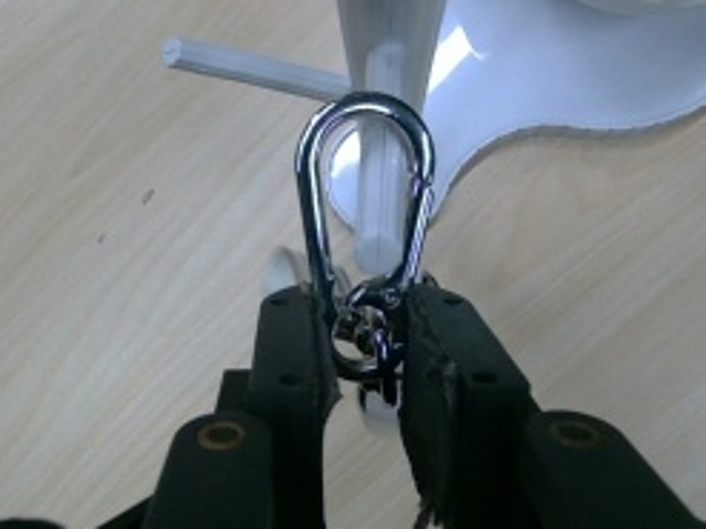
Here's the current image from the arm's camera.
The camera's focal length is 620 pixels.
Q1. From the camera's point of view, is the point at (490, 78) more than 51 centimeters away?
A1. No

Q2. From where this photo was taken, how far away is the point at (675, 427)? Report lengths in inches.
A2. 11.8 inches

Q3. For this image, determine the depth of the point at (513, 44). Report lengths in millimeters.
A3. 305 millimeters

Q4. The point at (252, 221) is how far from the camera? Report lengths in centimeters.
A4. 31.3 centimeters

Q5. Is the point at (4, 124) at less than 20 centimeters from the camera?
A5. No

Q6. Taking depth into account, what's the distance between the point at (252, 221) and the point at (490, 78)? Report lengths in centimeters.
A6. 13.4 centimeters

